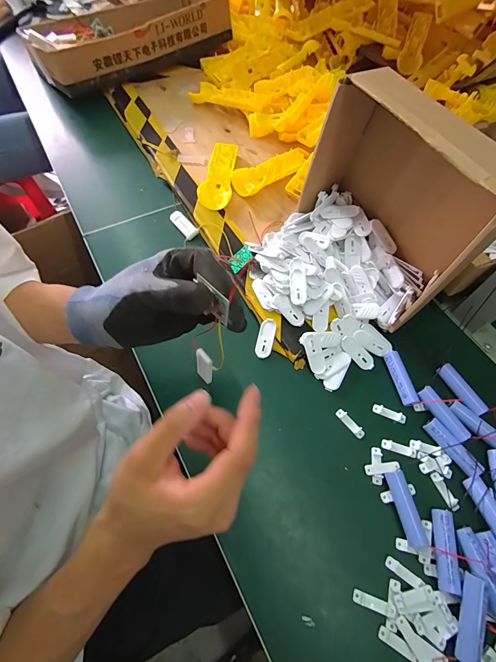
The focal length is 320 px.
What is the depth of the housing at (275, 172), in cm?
55.8
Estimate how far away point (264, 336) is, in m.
0.409
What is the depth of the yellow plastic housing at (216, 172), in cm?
54.1
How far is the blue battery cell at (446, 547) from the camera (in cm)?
30.0
